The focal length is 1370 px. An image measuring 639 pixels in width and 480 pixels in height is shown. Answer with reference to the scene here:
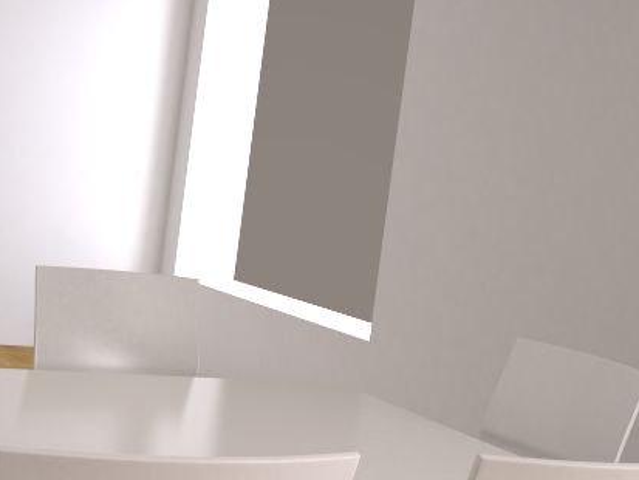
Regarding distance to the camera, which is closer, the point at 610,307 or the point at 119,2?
the point at 610,307

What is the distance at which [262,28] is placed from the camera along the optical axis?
8.44m

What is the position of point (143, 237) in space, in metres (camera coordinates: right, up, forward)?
(-1.09, 0.01, 8.45)

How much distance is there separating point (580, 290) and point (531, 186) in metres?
0.52

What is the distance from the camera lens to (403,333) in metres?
6.07

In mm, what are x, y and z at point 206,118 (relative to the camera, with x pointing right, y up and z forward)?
(-687, 737, 8322)

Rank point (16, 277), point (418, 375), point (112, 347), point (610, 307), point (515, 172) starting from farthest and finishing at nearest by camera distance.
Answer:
point (16, 277) → point (418, 375) → point (515, 172) → point (610, 307) → point (112, 347)

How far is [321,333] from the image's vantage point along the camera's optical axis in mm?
6703

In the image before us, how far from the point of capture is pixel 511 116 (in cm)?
552

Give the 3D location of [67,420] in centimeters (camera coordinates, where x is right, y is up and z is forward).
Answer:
(-50, -36, 269)

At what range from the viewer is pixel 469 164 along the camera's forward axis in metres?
5.74

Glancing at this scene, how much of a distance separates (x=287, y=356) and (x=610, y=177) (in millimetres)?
2492

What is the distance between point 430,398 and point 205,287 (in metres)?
2.41

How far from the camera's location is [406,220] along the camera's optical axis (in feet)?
20.1

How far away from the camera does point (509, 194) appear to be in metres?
5.49

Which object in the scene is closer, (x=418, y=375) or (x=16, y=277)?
(x=418, y=375)

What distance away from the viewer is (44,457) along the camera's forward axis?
1.52 m

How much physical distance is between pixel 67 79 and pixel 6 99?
39 centimetres

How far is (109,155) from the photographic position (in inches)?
326

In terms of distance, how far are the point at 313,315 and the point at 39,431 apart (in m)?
4.57

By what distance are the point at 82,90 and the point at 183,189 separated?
84 centimetres

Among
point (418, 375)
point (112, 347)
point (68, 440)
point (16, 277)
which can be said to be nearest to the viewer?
point (68, 440)

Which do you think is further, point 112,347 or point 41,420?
point 112,347
